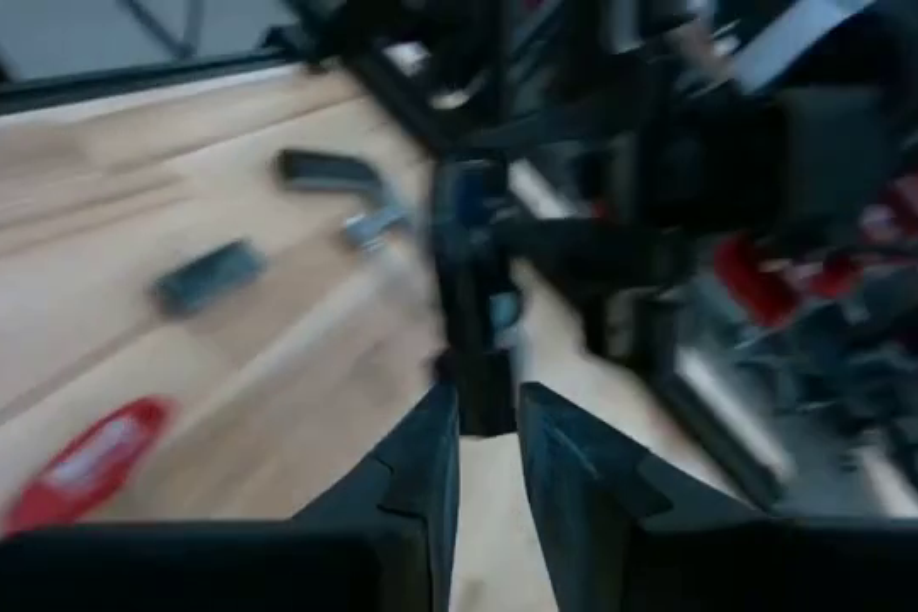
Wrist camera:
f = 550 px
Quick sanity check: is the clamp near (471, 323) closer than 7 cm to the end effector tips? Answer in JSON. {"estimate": true}
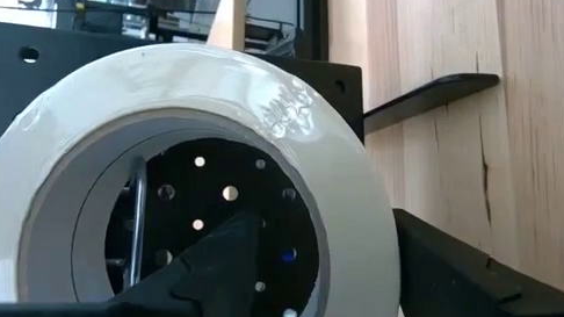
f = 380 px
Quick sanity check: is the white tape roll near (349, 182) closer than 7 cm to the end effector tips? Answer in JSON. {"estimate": true}
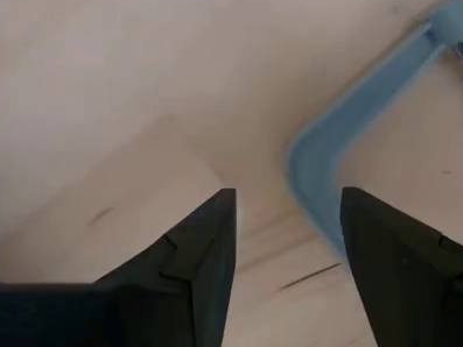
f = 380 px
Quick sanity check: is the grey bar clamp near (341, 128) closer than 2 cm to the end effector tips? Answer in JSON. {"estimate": false}
